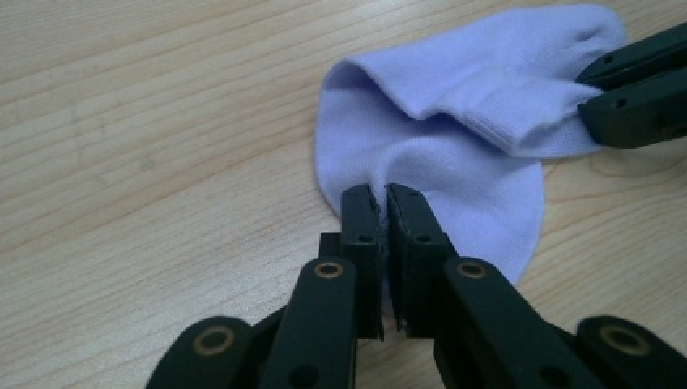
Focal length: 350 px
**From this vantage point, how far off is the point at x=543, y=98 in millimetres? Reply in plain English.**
About 102 mm.

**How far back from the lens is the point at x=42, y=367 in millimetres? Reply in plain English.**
Close to 95 mm.

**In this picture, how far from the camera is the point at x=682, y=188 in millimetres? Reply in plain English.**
I'd estimate 123 mm.

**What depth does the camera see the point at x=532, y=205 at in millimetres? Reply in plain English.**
The depth is 111 mm.

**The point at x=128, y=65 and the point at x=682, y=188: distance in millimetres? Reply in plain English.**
It's about 211 mm.

